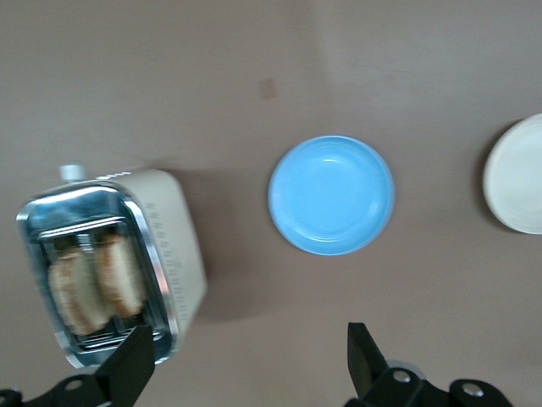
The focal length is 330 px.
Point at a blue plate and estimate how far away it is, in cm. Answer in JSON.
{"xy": [332, 186], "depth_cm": 54.6}
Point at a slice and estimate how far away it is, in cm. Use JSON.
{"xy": [83, 309], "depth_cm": 36.5}
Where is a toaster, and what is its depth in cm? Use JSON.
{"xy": [140, 207], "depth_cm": 38.8}
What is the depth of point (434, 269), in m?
0.582
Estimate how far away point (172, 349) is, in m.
0.421
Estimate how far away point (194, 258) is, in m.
0.529
